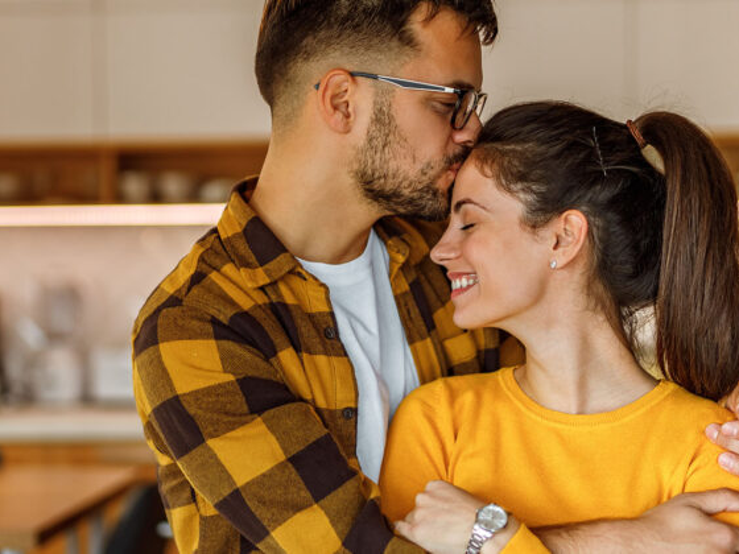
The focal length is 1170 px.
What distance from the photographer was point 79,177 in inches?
178

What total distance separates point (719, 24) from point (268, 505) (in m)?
3.15

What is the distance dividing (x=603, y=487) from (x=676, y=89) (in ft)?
8.86

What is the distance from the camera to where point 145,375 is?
143 centimetres

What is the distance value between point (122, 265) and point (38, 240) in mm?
351

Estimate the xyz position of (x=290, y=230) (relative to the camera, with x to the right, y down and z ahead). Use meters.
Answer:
(-0.11, -0.07, 1.68)

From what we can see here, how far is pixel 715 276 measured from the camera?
1.50 metres

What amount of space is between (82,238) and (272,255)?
3253 mm

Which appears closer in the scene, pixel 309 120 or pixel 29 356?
pixel 309 120

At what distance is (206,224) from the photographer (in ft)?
14.7

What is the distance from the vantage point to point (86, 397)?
4560 millimetres

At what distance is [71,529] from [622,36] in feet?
7.98

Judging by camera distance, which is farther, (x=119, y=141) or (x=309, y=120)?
(x=119, y=141)

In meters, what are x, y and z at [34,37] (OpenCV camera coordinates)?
(-1.22, -0.88, 4.27)

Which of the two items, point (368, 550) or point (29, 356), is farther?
point (29, 356)

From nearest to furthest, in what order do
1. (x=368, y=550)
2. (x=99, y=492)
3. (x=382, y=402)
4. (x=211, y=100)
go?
(x=368, y=550) → (x=382, y=402) → (x=99, y=492) → (x=211, y=100)

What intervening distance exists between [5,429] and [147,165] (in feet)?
3.92

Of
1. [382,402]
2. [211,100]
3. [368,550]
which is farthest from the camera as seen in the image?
[211,100]

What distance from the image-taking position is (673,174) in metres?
1.50

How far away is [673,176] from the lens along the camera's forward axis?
1.49 meters

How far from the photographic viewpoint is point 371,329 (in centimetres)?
170

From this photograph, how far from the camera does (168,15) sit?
420cm

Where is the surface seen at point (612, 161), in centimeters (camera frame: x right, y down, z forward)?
(32, -15, 153)
